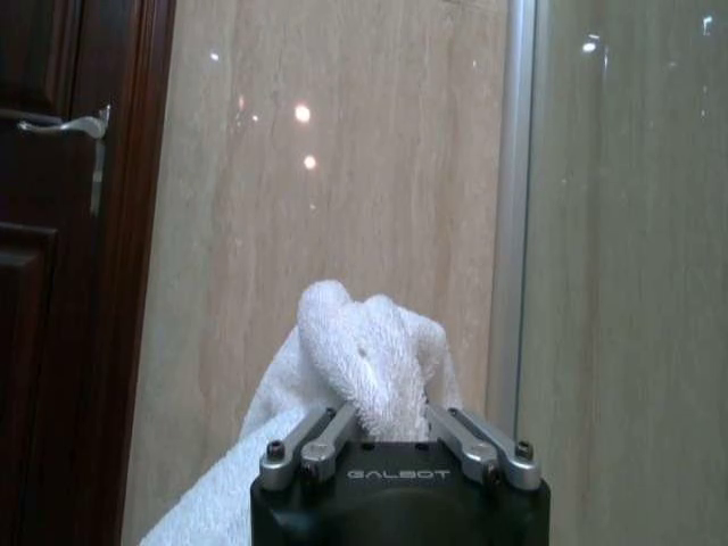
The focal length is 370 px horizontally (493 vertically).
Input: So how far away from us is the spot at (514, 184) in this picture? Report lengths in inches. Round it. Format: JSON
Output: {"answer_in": 22}
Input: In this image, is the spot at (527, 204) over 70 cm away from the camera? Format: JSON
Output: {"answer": false}
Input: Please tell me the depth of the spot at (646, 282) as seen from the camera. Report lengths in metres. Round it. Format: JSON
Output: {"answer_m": 0.60}
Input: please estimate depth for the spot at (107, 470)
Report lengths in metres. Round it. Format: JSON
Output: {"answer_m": 0.47}
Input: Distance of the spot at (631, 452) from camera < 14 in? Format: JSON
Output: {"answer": false}
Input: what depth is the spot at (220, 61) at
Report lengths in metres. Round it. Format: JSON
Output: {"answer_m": 0.53}
